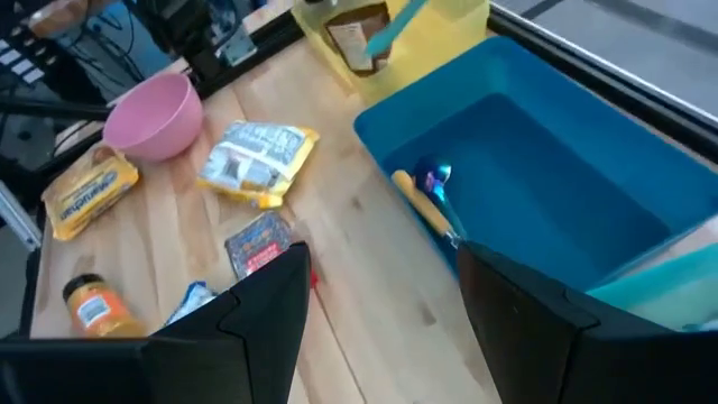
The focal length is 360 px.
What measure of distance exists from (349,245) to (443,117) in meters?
0.188

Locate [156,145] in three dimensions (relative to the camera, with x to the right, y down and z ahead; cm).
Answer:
(-27.9, -7.7, 50.9)

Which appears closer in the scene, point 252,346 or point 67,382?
point 67,382

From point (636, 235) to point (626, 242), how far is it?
0.036 feet

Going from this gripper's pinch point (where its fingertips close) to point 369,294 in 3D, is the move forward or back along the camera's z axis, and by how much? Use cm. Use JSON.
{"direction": "forward", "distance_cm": 23.9}

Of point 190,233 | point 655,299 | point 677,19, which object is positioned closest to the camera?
point 655,299

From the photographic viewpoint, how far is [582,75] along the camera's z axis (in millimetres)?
390

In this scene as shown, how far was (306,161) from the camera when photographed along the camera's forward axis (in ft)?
1.540

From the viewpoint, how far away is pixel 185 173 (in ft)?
1.760

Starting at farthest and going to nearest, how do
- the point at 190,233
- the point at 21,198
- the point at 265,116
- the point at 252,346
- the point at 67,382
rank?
the point at 21,198 > the point at 265,116 > the point at 190,233 > the point at 252,346 > the point at 67,382

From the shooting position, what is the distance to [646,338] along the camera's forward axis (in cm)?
5.2

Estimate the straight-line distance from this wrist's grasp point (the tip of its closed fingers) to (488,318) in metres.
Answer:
0.030

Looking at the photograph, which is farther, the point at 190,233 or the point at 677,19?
the point at 677,19

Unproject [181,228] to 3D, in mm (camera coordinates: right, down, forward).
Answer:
(-230, 36, 478)

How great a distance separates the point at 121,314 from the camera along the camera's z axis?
39.2 centimetres

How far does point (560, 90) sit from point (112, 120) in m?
0.601

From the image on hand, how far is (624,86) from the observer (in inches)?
14.14

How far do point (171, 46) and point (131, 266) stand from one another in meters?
0.323

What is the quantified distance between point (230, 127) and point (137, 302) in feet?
0.801

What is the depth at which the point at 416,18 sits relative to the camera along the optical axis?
55.3 cm

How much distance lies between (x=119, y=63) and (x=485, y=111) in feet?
5.389

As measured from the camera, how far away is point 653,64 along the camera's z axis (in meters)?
1.361

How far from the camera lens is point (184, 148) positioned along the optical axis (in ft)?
1.812

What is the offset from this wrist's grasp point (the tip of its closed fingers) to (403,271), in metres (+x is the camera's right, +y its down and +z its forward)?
(0.034, 0.048, 0.240)

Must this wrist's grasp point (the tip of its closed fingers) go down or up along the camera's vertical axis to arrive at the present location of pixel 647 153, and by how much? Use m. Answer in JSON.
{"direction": "up", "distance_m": 0.058}

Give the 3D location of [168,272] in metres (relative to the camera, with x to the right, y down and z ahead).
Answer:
(-0.229, 0.087, 0.446)

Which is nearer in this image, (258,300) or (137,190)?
(258,300)
